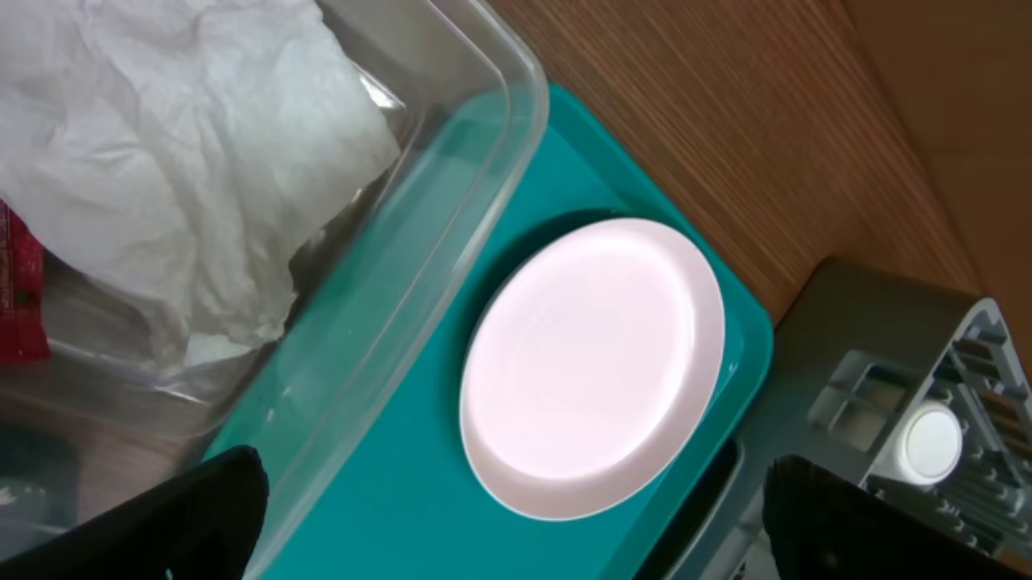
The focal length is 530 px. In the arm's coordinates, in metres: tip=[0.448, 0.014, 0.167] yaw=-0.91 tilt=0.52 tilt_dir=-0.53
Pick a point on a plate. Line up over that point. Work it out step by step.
Plate: at (592, 369)
Spot straight below the gripper: (406, 353)
Offset right in the image ≈ 0.143 m
Offset up in the image ≈ -0.075 m
Image right, in the arm's axes = (cos(yaw), sin(yaw)) = (cos(-0.91), sin(-0.91)) = (0.614, -0.790)
Image up, in the arm's axes = (-sin(yaw), cos(yaw)) = (0.790, 0.614)
Move = offset right * image right + offset up * image up = 0.143 * (0.614, -0.790) + (-0.075) * (0.790, 0.614) = (0.029, -0.159) m
New position = tip + move = (0.448, 0.014) + (0.029, -0.159) = (0.477, -0.145) m
Distance to move = sqrt(0.029^2 + (-0.159)^2) = 0.162 m
Lined up before the move (within 0.02 m)? 0.162 >= 0.02, so no
